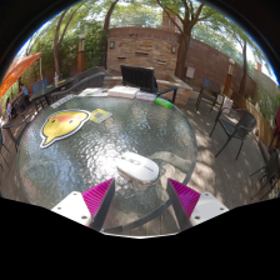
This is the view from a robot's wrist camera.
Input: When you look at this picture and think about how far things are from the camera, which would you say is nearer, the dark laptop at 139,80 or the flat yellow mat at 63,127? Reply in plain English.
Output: The flat yellow mat is closest.
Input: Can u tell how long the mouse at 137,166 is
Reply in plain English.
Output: Looks like 9.8 cm.
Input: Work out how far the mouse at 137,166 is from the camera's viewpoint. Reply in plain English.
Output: Estimated at 23.0 cm.
